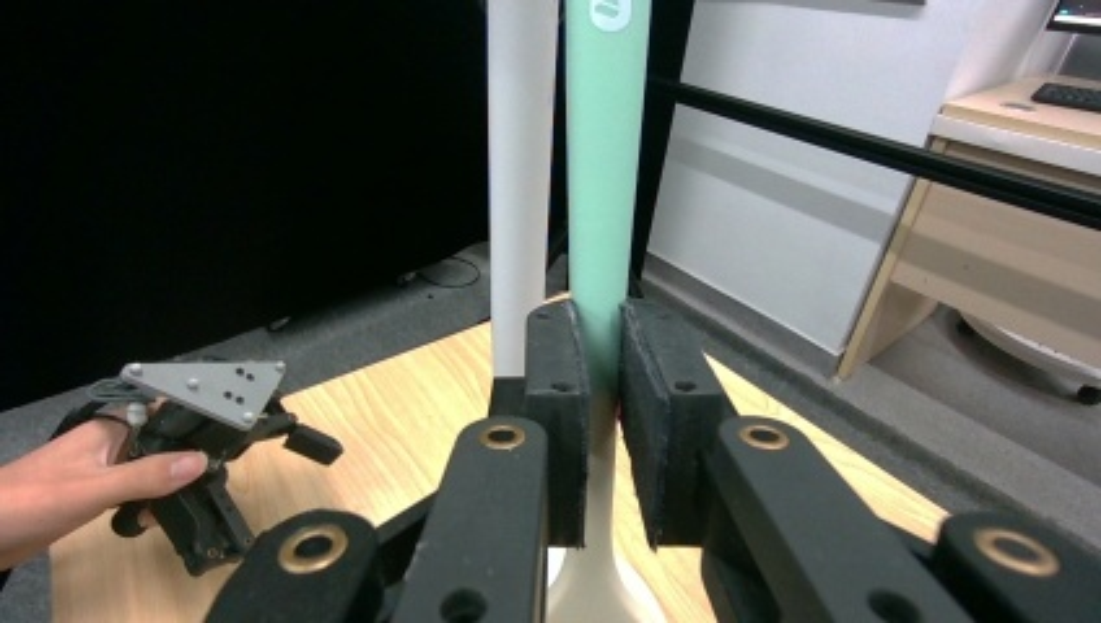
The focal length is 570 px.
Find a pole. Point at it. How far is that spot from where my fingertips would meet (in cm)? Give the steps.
Where the fingertips would meet: at (594, 344), depth ≈ 11.2 cm
Pole: at (520, 157), depth ≈ 16.8 cm
Forward = object depth − fingertip depth = 16.8 − 11.2 = 5.6 cm
Right of the fingertips ≈ -1.7 cm
Down from the fingertips ≈ -5.2 cm
Straight-line distance = √(forward² + right² + down²) = √(5.6² + (-1.7)² + (-5.2)²) = 7.8 cm
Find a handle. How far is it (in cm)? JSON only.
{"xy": [606, 157], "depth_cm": 8.7}
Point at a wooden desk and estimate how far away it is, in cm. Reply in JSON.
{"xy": [998, 245], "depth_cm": 117.1}
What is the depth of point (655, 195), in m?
1.599
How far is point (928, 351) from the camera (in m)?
1.687
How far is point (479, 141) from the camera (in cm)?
173.5
